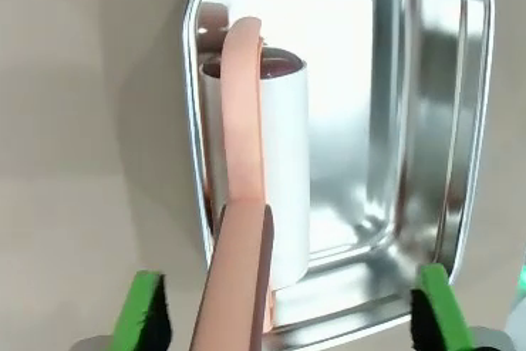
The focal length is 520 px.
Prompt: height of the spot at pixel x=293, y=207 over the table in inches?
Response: It's 1.9in up.

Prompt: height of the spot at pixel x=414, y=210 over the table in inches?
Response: It's 0.7in up.

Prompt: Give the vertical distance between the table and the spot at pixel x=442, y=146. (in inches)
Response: Its height is 1.3in.

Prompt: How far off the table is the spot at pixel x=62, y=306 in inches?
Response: It's 0.0in up.

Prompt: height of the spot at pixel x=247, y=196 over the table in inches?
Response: Its height is 2.7in.

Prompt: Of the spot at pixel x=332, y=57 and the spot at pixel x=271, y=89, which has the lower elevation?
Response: The spot at pixel x=332, y=57 is lower.

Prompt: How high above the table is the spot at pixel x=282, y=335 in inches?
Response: It's 1.8in up.

